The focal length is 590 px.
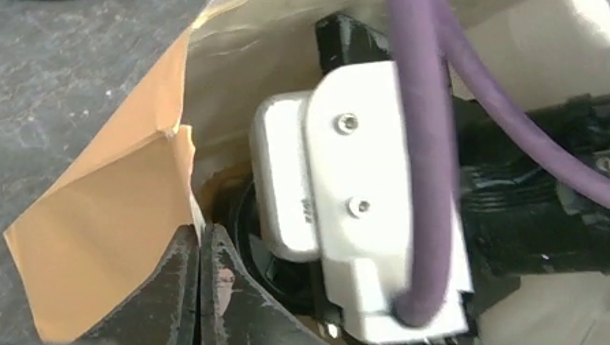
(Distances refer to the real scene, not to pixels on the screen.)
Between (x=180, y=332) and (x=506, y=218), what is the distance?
135mm

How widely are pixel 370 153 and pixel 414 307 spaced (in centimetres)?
3.6

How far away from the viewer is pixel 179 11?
1.672 ft

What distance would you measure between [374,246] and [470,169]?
7.2 cm

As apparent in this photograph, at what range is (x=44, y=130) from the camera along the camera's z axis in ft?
1.32

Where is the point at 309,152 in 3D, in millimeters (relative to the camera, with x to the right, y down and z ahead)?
(0, -5, 141)

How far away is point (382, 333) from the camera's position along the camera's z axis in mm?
140

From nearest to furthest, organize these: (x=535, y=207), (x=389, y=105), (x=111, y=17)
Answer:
1. (x=389, y=105)
2. (x=535, y=207)
3. (x=111, y=17)

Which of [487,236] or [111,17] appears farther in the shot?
[111,17]

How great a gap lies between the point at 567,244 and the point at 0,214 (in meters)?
0.33

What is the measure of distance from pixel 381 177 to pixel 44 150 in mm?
325

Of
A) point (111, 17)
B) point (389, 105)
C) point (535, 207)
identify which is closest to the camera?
point (389, 105)

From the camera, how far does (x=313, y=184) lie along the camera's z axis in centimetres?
14.0

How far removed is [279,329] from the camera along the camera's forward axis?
8.5cm

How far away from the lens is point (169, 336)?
0.263ft

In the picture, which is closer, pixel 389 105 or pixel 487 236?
pixel 389 105

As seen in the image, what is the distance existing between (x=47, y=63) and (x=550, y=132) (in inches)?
14.47

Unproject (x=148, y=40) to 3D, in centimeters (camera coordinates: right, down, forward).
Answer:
(-13.2, -11.1, 48.1)

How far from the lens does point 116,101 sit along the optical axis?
0.44 m

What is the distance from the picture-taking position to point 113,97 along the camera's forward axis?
17.37 inches

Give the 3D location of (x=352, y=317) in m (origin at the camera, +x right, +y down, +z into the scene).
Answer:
(0.010, 0.033, 0.140)

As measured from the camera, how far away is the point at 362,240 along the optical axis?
5.46 inches
